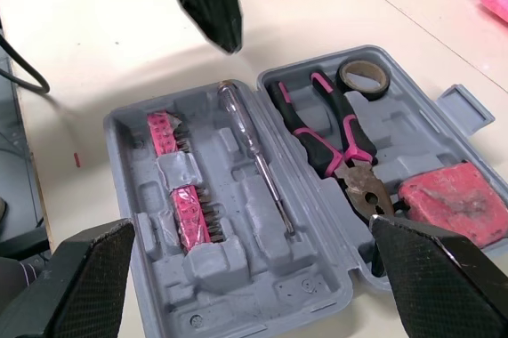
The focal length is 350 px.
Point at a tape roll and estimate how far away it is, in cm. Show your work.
Location: (362, 68)
Edges: (338, 69), (388, 87)
Span in pixels = sqrt((388 - 338)^2 + (87 - 69)^2) = 53 px
Real span ≈ 4.4 cm
Distance from the camera = focal length * real span / span in pixels = 350 * 4.4 / 53 = 29.1 cm
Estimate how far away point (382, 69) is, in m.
0.303
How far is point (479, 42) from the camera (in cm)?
34.2
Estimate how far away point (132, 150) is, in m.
0.277
